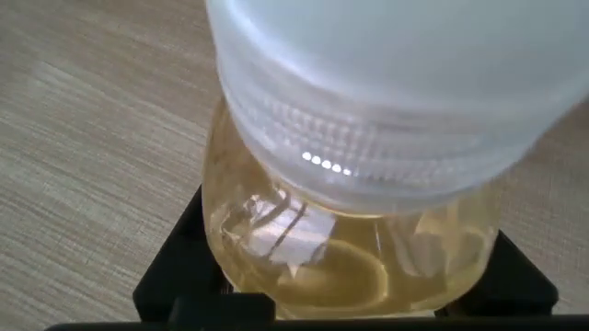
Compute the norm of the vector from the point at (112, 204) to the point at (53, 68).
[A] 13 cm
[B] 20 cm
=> [A] 13 cm
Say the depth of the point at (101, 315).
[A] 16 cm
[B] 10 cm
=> [A] 16 cm
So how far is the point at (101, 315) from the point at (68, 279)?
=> 3 cm
